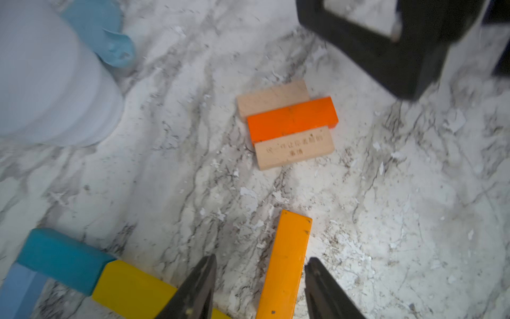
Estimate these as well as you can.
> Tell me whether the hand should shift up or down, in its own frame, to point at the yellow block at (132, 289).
down
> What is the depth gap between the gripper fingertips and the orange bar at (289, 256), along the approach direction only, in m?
~0.04 m
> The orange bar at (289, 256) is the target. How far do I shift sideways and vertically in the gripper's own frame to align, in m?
0.03 m right / 0.05 m down
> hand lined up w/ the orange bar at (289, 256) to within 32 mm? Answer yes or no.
no
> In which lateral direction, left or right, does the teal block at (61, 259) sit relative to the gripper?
left
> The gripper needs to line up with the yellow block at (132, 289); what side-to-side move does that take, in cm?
11 cm left
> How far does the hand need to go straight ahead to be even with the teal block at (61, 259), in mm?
~49 mm
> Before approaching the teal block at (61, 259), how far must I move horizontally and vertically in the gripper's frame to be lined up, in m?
0.18 m left / 0.06 m down
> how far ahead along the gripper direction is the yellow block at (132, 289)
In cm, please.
~3 cm
